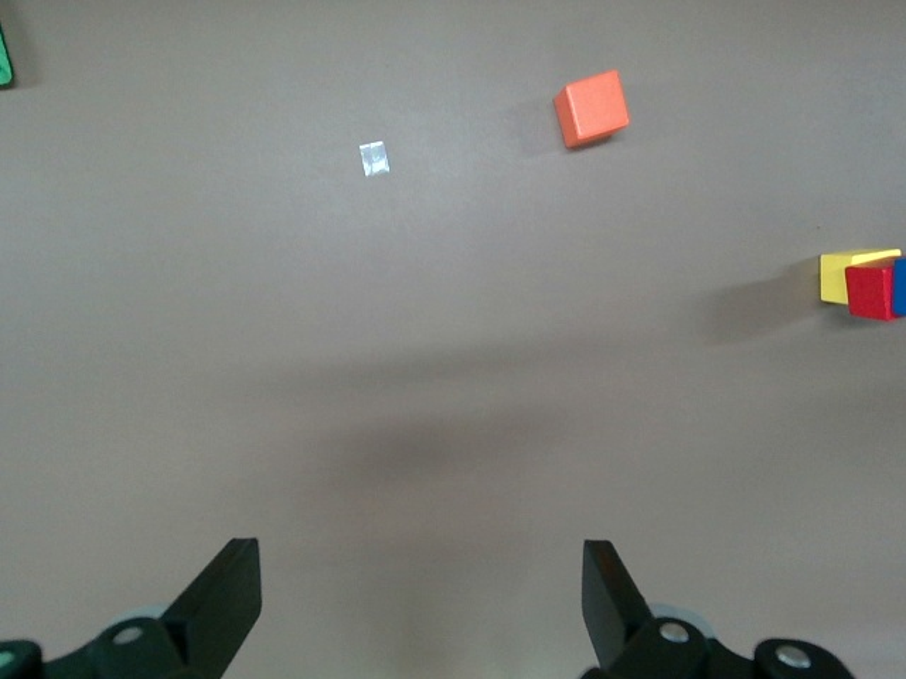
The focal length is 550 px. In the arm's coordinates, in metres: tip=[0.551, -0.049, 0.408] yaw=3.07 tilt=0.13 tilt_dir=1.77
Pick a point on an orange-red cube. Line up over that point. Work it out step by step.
Orange-red cube: at (593, 108)
Spot straight below the gripper: (433, 323)
Error right in the image ≈ 0.150 m
Error up in the image ≈ 0.200 m
Image right, in the arm's axes = (cos(yaw), sin(yaw)) = (cos(3.07), sin(3.07)) = (-0.997, 0.072)
Image up, in the arm's axes = (-sin(yaw), cos(yaw)) = (-0.072, -0.997)
Move = error right × image right + error up × image up = 0.150 × (-0.997, 0.072) + 0.200 × (-0.072, -0.997) = (-0.164, -0.189) m
Goal = tip + move = (0.551, -0.049) + (-0.164, -0.189) = (0.387, -0.238) m
Length of the move = √((-0.164)² + (-0.189)²) = 0.250 m
Already lined up (within 0.02 m)? 0.250 ≥ 0.02, so no
